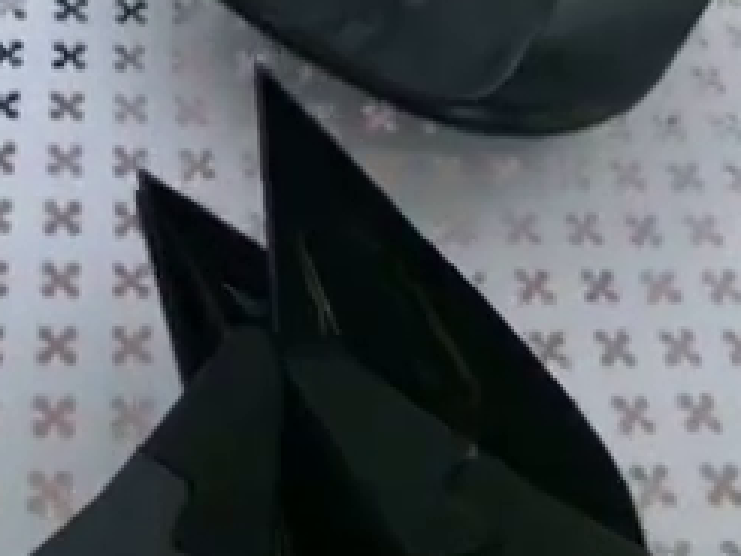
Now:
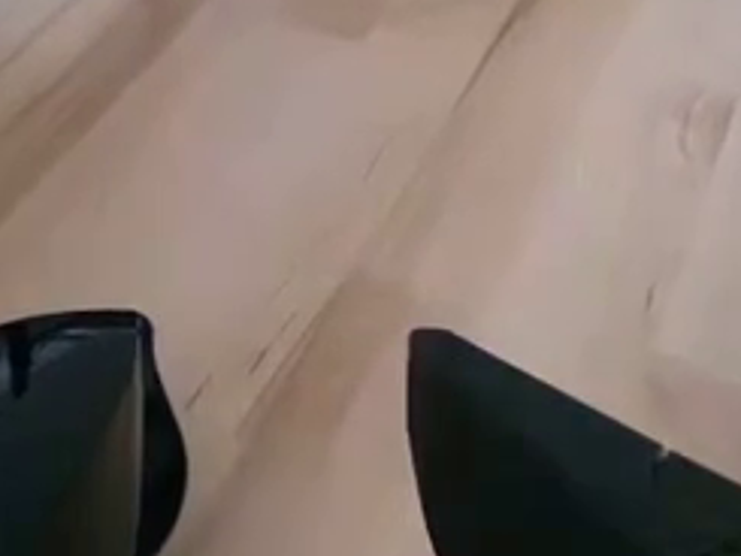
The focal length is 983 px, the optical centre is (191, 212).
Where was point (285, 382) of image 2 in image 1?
out of view
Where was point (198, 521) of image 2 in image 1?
out of view
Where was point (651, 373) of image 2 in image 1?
out of view
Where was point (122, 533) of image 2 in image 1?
on the gripper
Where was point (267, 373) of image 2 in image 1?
out of view
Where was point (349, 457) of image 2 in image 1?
out of view
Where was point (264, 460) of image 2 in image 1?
out of view
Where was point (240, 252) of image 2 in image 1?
out of view
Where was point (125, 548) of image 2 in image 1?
on the gripper
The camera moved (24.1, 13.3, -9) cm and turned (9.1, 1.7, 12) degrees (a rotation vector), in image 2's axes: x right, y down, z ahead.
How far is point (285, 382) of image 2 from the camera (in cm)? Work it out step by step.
Same point in image 1: out of view, so can't triangulate
Depth by eye ≈ 29.8 cm
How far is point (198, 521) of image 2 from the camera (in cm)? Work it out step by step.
Same point in image 1: out of view, so can't triangulate
Depth by eye ≈ 27.0 cm
